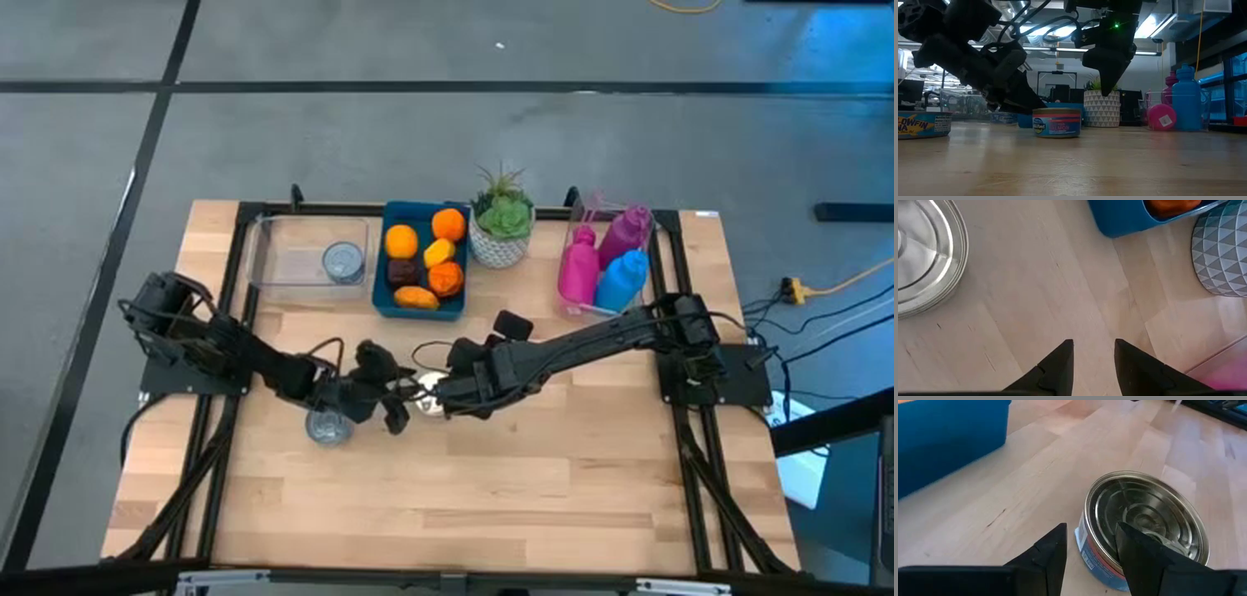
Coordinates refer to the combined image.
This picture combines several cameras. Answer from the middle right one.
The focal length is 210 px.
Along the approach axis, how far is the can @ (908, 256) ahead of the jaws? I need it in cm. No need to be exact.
That'd be 5 centimetres.

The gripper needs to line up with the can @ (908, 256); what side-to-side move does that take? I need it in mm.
About 126 millimetres to the left, I think.

